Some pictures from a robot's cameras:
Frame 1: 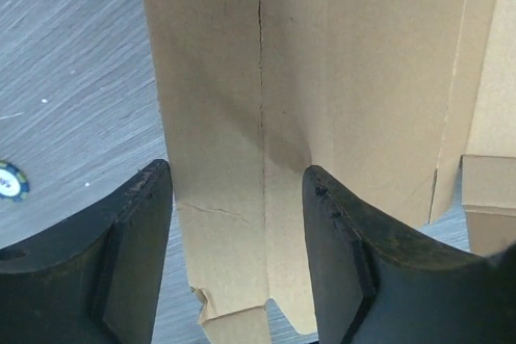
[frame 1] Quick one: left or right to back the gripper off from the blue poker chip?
right
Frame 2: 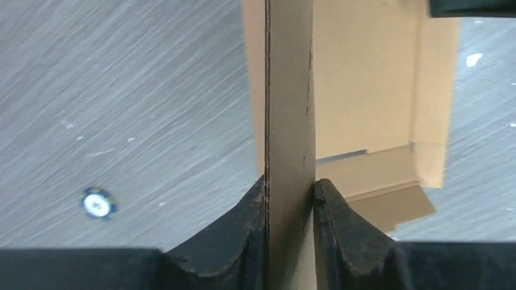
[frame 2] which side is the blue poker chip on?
left
